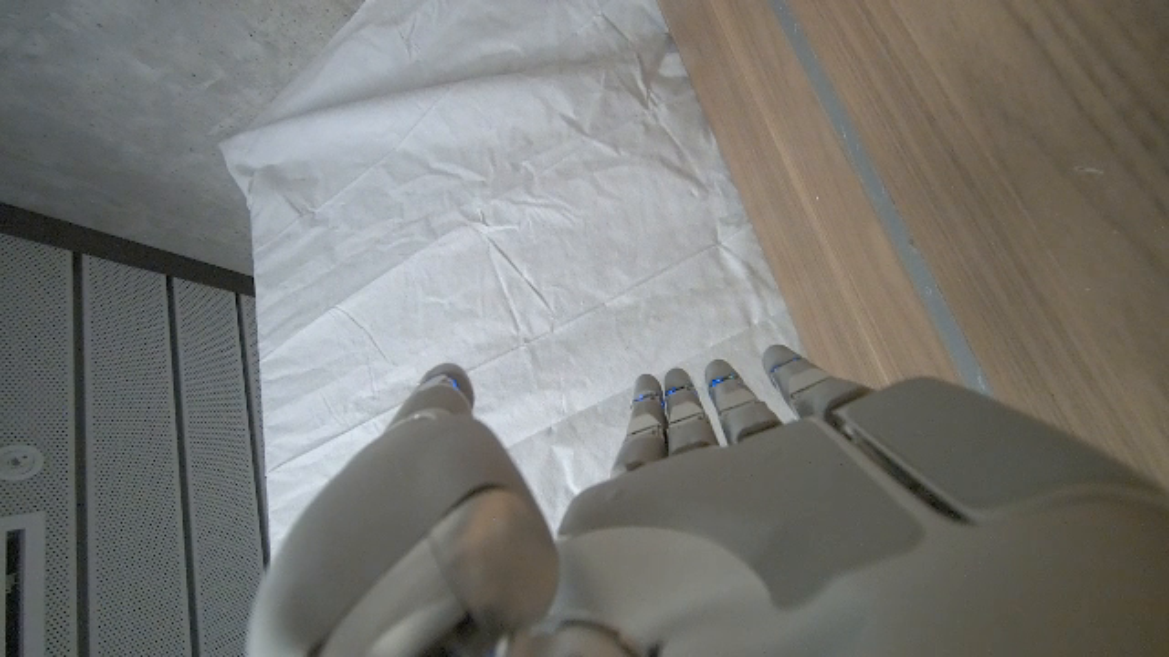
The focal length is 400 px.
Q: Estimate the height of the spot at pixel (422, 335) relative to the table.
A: 48.7 cm.
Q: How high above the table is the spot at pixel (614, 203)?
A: 15.3 cm.
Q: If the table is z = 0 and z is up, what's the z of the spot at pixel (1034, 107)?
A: 0.0 cm.
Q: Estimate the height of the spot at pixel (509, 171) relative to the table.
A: 28.3 cm.
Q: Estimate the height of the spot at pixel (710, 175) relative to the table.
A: 2.3 cm.
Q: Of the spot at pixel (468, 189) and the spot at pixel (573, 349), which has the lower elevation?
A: The spot at pixel (573, 349).
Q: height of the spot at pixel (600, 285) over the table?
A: 20.7 cm.
